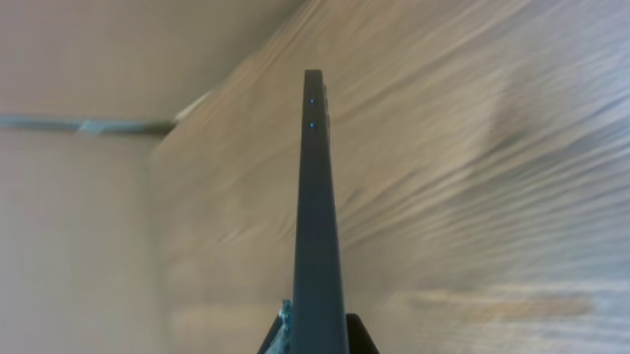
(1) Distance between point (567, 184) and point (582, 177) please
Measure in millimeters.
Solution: 11 millimeters
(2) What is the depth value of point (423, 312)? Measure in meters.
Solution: 0.382 meters
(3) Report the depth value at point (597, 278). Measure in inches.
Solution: 10.6 inches
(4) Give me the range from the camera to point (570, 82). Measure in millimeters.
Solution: 282 millimeters
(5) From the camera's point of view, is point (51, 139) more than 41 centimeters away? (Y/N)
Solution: Y
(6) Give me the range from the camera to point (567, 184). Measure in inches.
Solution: 11.2 inches
